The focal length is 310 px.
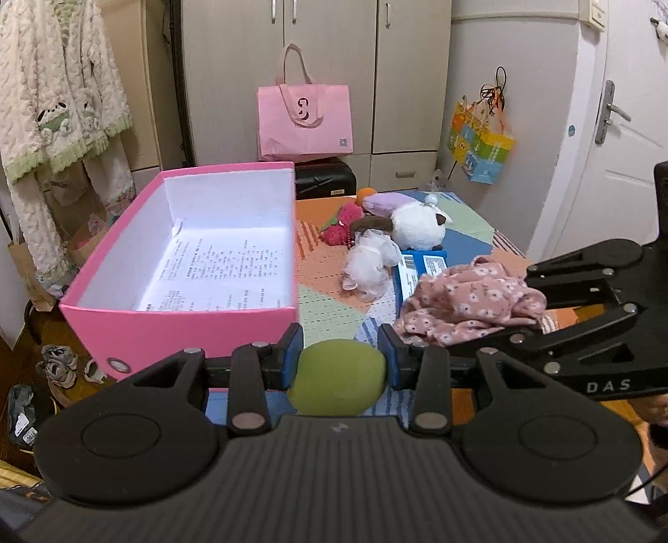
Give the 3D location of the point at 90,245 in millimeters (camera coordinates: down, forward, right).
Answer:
(-42, 797, -822)

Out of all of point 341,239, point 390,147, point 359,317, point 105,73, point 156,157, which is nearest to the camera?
point 359,317

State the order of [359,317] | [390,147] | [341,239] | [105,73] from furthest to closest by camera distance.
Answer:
[390,147] → [105,73] → [341,239] → [359,317]

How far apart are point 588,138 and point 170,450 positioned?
1.087m

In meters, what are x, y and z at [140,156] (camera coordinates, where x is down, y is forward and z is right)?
(-0.408, 1.023, -0.788)

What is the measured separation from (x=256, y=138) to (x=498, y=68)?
91.6 cm

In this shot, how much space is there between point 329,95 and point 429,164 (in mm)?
619

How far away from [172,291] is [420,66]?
120.8 cm

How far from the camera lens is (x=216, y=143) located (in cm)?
100.6

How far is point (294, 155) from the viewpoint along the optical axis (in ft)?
3.226

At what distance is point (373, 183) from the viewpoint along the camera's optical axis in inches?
52.29

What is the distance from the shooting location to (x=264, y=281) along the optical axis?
376 mm

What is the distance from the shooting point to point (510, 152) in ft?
2.917

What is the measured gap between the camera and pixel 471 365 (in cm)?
9.0

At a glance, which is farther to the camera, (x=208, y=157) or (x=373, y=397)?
(x=208, y=157)

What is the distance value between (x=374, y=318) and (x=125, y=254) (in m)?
0.292

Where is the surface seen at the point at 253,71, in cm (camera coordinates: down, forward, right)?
(-63.6, 90.1, -28.7)

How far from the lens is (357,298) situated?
36.2 cm

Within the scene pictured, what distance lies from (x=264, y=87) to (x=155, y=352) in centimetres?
95.6

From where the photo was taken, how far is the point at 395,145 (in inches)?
48.97

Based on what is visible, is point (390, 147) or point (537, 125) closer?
point (537, 125)

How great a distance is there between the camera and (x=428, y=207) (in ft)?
1.380
